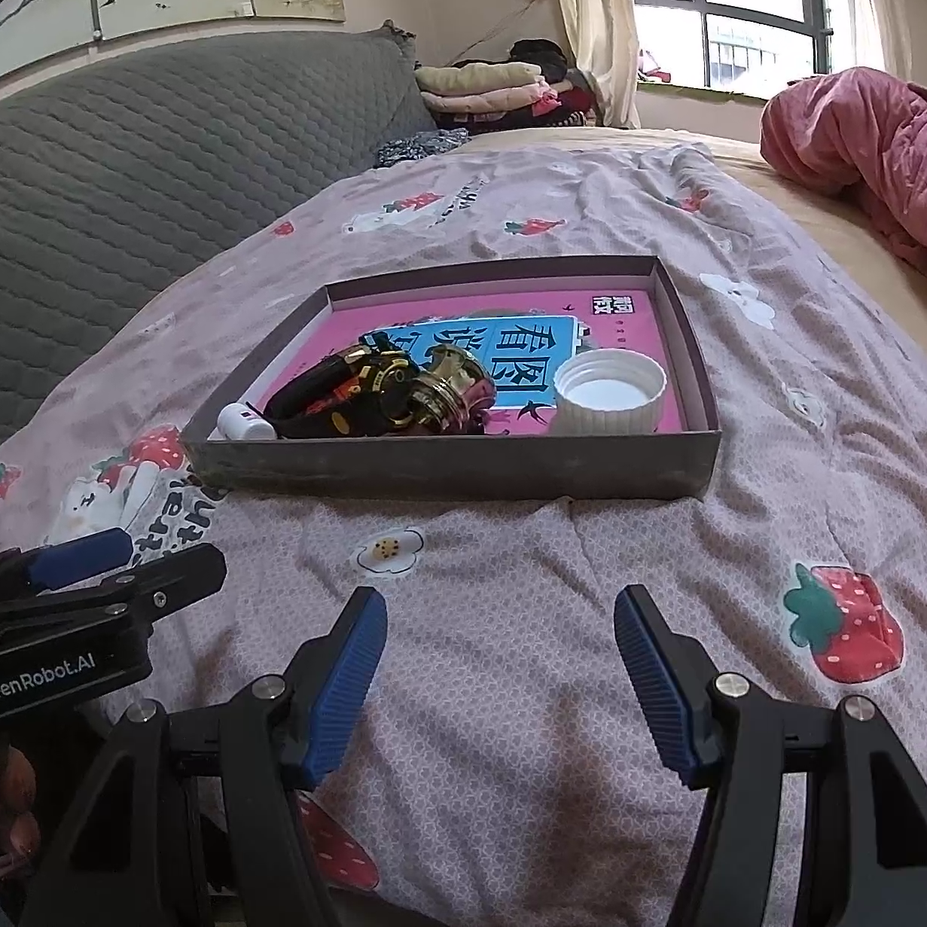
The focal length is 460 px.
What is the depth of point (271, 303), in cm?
44.4
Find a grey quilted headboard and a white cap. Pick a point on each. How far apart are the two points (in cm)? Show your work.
Grey quilted headboard: at (234, 153), depth: about 69.0 cm
White cap: at (606, 391), depth: about 20.4 cm
Offset in the image plane: about 90.9 cm
Depth offset = 69.0 - 20.4 = 48.6 cm
Total distance = sqrt(offset in the image plane^2 + depth offset^2) = sqrt(90.9^2 + 48.6^2) = 103.1 cm
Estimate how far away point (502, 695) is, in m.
0.153
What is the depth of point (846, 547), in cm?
16.2
